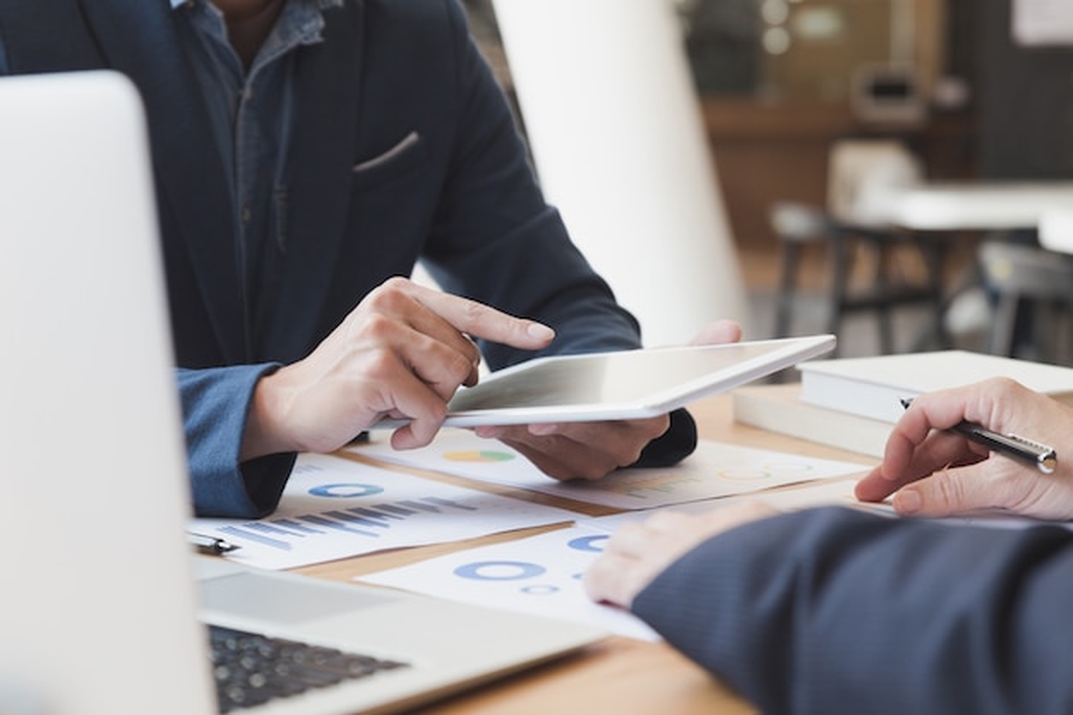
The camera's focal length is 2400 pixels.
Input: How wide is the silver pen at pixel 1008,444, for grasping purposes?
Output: around 0.01 meters
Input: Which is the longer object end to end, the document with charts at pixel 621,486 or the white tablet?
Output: the document with charts
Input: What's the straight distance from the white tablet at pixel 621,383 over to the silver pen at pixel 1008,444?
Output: around 0.20 meters
